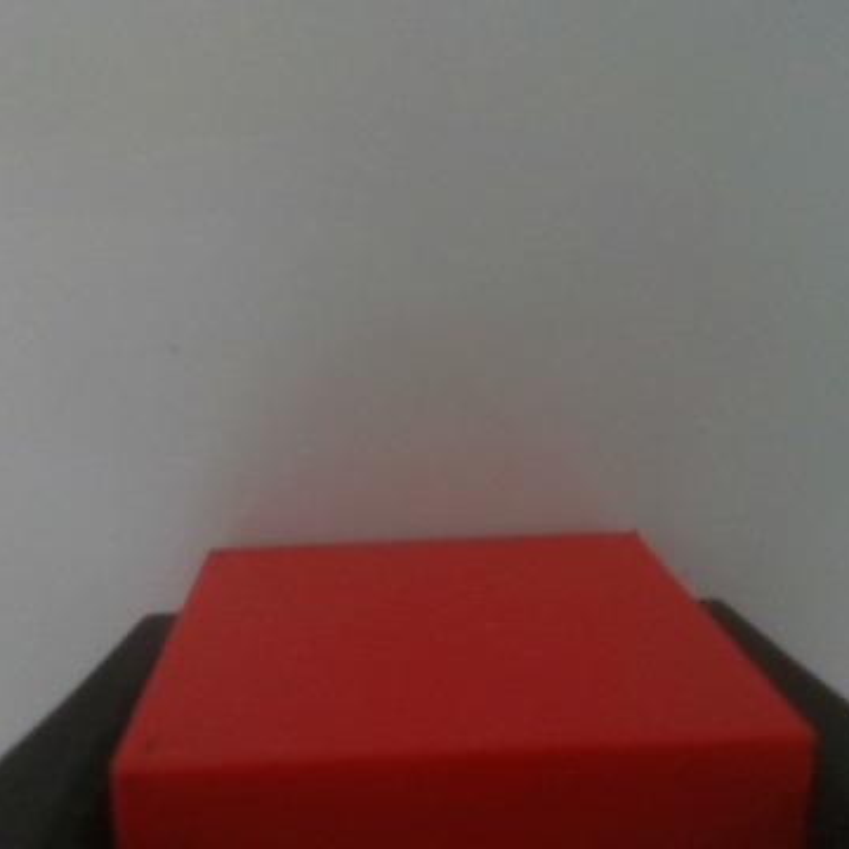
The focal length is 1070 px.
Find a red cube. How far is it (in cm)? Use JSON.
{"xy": [453, 694], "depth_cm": 9.6}
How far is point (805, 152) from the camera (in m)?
0.135
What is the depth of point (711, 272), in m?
0.137
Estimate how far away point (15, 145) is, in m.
0.129
